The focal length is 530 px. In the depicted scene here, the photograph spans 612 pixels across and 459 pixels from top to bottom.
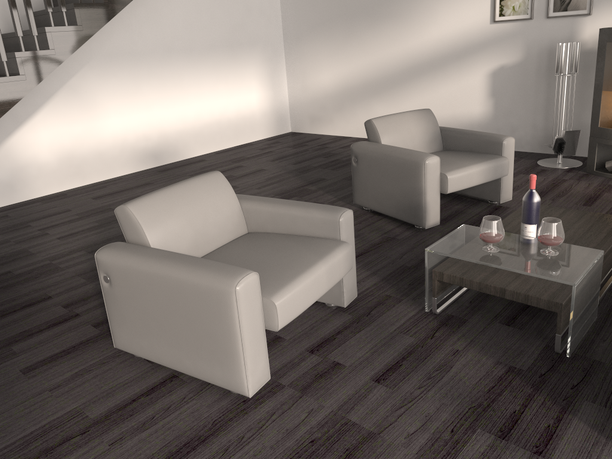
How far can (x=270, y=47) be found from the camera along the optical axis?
7435mm

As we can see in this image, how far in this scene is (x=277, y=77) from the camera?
25.0ft

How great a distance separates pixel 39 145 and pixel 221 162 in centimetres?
195

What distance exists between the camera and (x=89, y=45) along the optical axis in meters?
5.56

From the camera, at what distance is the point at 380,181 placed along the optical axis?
13.0 ft

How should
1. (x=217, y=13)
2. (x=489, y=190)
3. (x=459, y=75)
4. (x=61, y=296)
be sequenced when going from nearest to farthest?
(x=61, y=296), (x=489, y=190), (x=459, y=75), (x=217, y=13)

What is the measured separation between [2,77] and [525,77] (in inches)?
191

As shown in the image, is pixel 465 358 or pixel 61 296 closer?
pixel 465 358

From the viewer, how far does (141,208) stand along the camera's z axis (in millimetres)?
2404

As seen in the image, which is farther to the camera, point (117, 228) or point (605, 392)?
point (117, 228)

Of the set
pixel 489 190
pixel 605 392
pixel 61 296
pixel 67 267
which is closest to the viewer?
pixel 605 392

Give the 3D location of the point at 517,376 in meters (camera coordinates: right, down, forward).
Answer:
(0.86, 0.68, 2.14)

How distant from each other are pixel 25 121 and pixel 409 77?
13.9 ft

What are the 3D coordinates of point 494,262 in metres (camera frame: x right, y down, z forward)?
(0.84, 0.24, 2.36)

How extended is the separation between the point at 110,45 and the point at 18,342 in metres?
3.96

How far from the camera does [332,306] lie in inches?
110

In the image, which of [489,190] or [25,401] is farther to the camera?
[489,190]

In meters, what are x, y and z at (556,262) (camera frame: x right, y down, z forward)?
(1.09, 0.23, 2.31)

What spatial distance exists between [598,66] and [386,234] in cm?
248

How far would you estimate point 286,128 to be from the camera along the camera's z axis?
7.93m

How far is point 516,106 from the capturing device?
222 inches

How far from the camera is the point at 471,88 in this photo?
233 inches

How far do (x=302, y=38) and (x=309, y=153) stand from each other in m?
1.91
